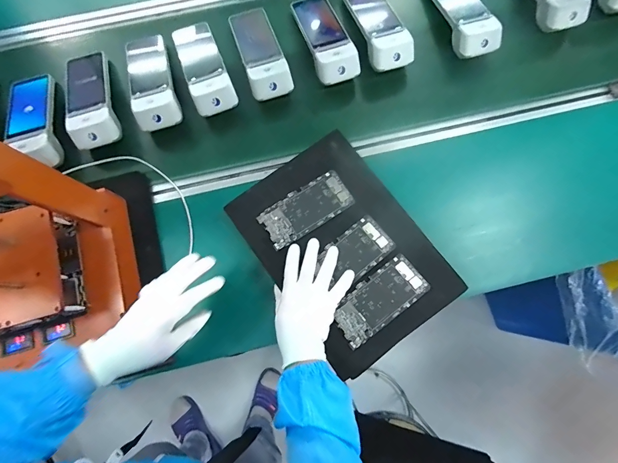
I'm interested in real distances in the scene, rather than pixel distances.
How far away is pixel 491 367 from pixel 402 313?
110.1 centimetres

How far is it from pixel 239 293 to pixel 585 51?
2.996 feet

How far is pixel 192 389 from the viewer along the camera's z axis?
1.201m

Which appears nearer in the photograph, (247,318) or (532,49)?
(247,318)

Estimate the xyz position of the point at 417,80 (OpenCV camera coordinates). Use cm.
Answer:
(26.2, -36.6, 77.5)

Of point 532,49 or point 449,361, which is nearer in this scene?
point 532,49

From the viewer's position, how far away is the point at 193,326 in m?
0.431

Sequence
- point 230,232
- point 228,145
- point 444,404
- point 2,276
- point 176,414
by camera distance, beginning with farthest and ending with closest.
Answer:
point 444,404
point 176,414
point 228,145
point 230,232
point 2,276

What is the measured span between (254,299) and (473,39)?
2.195 feet

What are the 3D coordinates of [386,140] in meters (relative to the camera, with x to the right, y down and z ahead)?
(0.151, -0.178, 0.626)

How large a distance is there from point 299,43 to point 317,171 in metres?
0.347

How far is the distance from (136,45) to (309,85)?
37.5 centimetres

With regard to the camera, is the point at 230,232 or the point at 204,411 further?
the point at 204,411

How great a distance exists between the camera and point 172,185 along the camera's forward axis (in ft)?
1.983

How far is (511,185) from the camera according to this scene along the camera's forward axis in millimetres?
628

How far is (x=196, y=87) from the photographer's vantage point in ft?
1.956

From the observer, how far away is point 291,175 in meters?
0.548

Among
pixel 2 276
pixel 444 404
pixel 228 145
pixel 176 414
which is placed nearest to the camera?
pixel 2 276

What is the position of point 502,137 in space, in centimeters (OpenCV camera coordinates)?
(38.5, -18.7, 63.7)

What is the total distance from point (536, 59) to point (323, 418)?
0.858 m

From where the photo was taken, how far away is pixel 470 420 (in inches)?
50.93

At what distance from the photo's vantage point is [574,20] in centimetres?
67.5

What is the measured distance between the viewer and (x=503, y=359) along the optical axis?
128.5 centimetres
